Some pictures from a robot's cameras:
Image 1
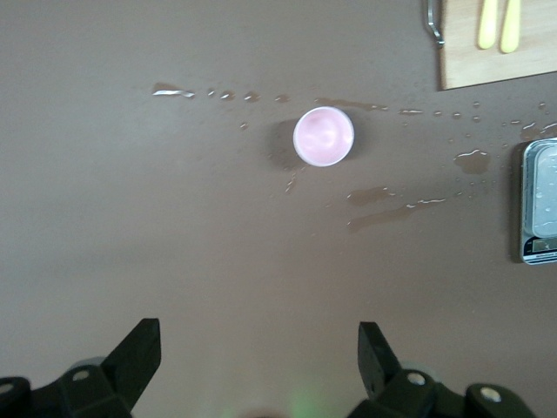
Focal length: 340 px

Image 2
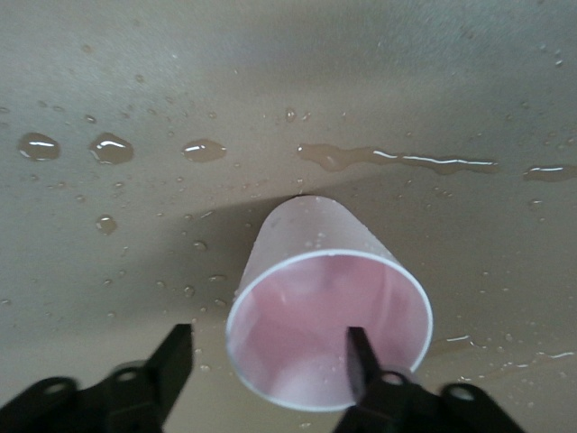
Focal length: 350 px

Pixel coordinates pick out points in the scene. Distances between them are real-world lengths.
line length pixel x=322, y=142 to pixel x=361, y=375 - 11 cm
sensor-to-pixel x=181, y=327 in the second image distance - 15 cm
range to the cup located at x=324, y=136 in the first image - 49 cm
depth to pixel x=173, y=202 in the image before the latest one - 56 cm
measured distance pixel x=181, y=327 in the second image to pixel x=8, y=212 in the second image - 13 cm
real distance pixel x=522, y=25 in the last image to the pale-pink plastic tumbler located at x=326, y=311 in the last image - 17 cm
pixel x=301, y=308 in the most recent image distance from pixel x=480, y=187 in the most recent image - 12 cm
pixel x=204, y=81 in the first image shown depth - 50 cm
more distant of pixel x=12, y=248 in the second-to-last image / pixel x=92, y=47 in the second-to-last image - Pixel x=12, y=248 in the second-to-last image
